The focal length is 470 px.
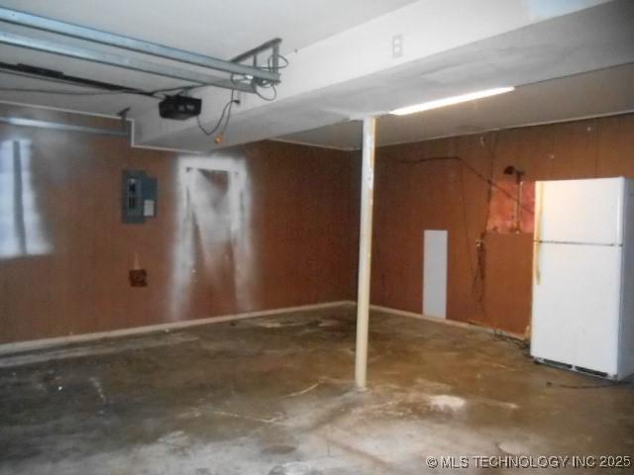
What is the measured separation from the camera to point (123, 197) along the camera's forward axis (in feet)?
18.4

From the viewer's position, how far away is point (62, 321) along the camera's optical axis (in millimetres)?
5262

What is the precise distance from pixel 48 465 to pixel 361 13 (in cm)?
307

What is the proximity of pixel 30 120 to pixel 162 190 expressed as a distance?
5.19 feet

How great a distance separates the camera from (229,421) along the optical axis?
3.28 meters

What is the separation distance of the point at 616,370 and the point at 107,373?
447 centimetres

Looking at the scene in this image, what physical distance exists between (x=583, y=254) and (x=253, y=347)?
3395mm

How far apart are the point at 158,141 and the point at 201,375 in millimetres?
2673

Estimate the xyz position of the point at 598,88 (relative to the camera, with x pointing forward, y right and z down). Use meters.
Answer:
(4.02, 2.39, -1.26)

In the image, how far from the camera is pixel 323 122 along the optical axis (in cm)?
402

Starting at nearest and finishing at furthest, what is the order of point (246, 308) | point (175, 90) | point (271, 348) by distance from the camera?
point (175, 90) < point (271, 348) < point (246, 308)

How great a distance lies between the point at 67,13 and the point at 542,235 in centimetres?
430

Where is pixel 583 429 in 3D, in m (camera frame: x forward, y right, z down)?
(3.22, 1.81, 1.31)

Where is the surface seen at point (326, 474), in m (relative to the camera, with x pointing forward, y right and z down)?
(2.62, 0.05, 1.31)

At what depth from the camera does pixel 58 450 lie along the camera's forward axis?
2.84 meters

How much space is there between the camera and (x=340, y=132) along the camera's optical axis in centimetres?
617

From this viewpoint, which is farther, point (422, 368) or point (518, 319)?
point (518, 319)

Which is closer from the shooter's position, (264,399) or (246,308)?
(264,399)

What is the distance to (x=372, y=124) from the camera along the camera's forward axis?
381 cm

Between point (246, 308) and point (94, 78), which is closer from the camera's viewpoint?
point (94, 78)

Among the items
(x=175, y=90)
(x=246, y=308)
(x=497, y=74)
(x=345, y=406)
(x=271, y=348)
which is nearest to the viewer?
(x=497, y=74)

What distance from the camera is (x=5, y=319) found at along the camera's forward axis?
16.1 feet

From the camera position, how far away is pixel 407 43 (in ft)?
8.09
